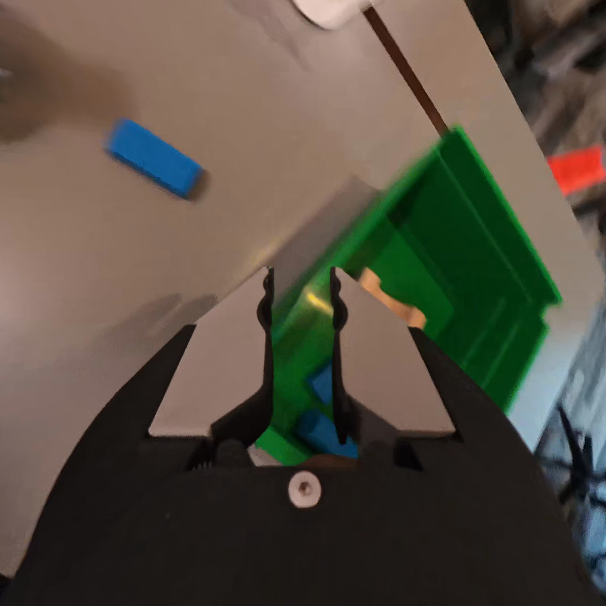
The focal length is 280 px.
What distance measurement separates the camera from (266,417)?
0.248 feet

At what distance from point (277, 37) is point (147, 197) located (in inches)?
8.23

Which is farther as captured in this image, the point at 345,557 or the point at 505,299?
the point at 505,299

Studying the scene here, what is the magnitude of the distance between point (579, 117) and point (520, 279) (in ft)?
8.763

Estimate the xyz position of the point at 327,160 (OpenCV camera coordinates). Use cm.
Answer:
(2.6, -15.2, 29.4)

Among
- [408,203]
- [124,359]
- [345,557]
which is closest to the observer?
[345,557]

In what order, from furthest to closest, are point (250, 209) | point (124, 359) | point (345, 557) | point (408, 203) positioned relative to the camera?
1. point (408, 203)
2. point (250, 209)
3. point (124, 359)
4. point (345, 557)

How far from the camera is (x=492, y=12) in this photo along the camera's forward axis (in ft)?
4.894

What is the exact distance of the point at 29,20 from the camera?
0.197 m

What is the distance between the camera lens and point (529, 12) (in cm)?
167.0

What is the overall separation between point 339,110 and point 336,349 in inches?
12.24

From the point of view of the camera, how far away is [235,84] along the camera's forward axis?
25.6 centimetres

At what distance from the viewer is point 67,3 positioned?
0.675 feet

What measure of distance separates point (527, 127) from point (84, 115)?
580 mm

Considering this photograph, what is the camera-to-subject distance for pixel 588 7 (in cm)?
147.1

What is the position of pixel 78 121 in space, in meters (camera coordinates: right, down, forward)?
(-0.171, -0.139, 0.210)

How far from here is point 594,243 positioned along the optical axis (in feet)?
6.544

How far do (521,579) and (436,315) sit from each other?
1.134 feet

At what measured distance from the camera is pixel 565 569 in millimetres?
45

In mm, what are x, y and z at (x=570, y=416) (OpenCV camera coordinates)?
(1750, 737, 1854)

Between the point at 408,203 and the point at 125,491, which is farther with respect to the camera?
the point at 408,203

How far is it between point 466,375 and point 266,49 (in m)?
0.338

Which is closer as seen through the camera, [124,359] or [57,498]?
[57,498]
